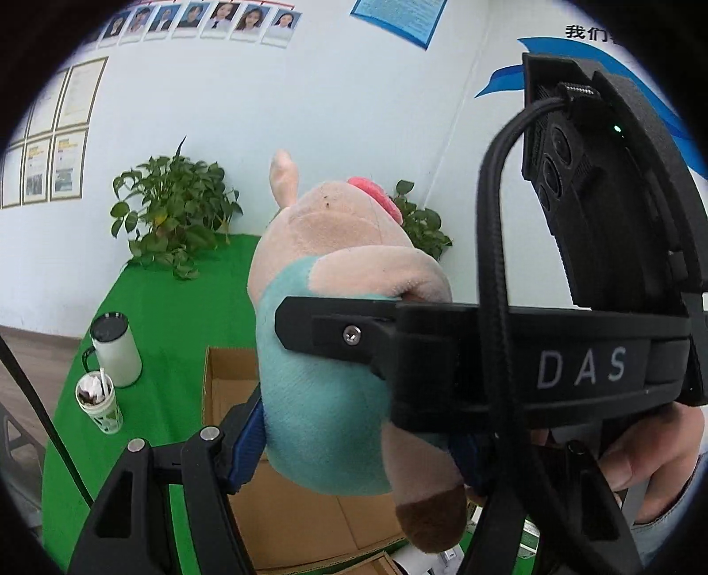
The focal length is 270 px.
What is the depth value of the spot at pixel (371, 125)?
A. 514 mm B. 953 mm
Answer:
B
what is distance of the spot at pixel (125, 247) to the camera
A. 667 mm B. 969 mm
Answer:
A
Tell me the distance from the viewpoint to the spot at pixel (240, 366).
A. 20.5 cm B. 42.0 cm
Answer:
B
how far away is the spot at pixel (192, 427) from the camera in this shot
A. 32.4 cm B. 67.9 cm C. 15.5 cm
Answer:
A
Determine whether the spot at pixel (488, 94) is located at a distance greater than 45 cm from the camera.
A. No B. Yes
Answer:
B
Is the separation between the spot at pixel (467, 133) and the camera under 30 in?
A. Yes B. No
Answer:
B
